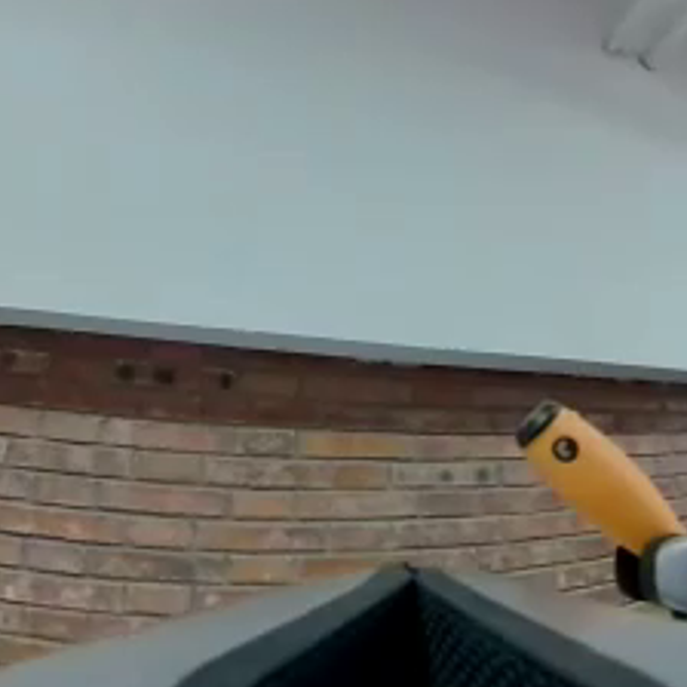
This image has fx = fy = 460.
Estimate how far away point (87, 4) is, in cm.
95.7
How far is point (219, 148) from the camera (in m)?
0.914
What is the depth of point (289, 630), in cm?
7.4
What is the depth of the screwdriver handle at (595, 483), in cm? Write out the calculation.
Physical size: about 2.5 cm
Edges: (571, 507), (624, 455)
Size in pixels = sqrt((624 - 571)^2 + (507 - 455)^2) = 74 px
Distance = focal length * physical size / size in pixels = 460 * 2.5 / 74 = 15.5 cm
